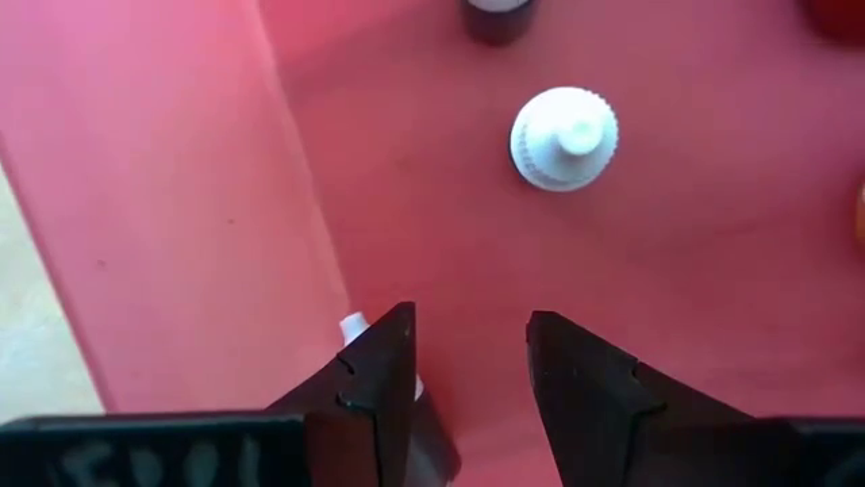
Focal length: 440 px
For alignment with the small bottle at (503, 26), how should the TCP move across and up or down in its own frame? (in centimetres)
1 cm right, 7 cm up
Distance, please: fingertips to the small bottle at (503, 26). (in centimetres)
7 cm
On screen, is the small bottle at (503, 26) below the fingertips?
no
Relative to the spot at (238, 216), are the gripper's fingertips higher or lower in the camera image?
lower
